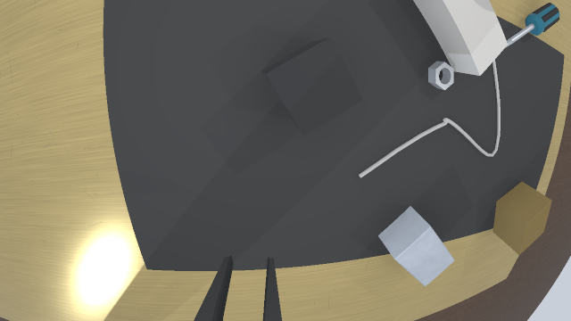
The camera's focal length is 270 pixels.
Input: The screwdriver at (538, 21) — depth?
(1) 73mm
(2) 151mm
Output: 2
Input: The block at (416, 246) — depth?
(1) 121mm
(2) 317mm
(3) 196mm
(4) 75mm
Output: 3
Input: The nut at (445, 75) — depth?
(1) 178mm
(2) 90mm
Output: 1
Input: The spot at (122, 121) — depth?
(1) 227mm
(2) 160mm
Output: 2
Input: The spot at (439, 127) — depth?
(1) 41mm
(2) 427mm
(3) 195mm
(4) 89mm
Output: 3
